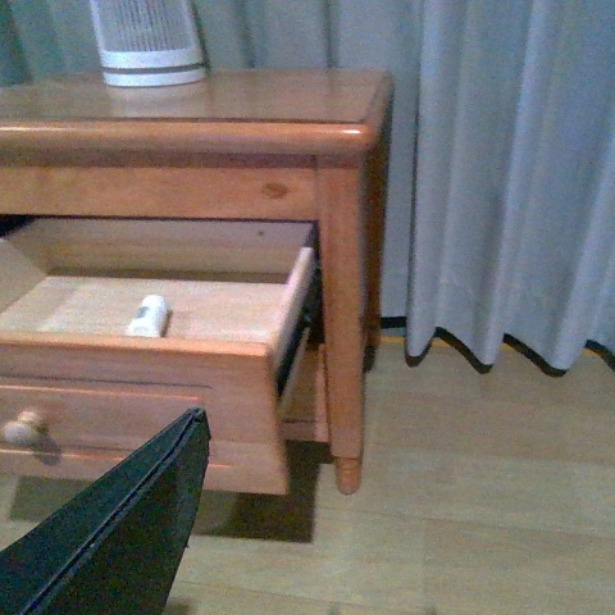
From this photo, how wide is the round wooden knob at (22, 432), in centimeters? Return JSON.
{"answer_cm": 3.0}
I'd like the distance from the camera to the round wooden knob at (22, 432). Give it in centimeters. Return JSON.
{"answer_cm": 36.5}
